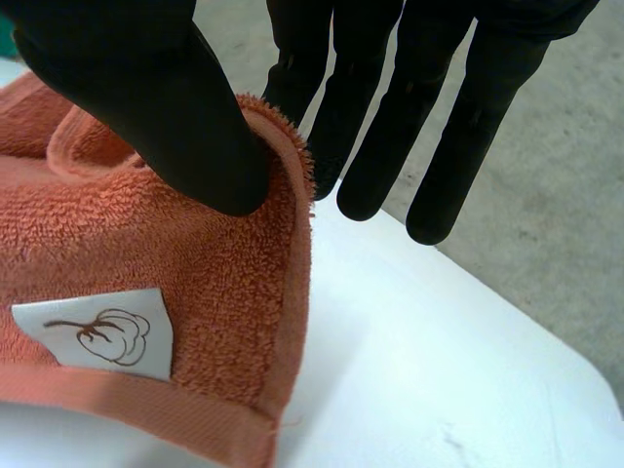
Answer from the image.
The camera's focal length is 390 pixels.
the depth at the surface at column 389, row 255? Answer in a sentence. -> The distance from the camera to the surface at column 389, row 255 is 59.8 centimeters.
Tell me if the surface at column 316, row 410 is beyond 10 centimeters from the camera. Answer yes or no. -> Yes.
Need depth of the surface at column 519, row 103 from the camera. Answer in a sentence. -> The camera's distance to the surface at column 519, row 103 comes out to 57.3 centimeters.
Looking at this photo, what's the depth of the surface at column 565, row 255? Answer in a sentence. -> The surface at column 565, row 255 has a depth from the camera of 60.3 centimeters.
